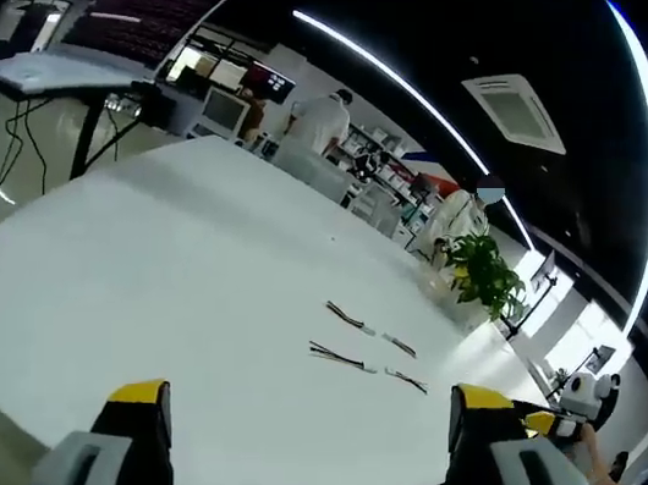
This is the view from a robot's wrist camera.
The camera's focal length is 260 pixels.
Need depth of the white table near (110,280) from the camera. Give it in millimeters. Just the number.

170

what depth is the surface at (289,191) at
Give it in millimeters. Just the number.

892

How much distance separates the camera from the potted plant near (483,268) in millimeters? Just the number.

782

Checking: how far is the potted plant near (483,268) from the white table near (110,280) in millimeters? Just the number.

971

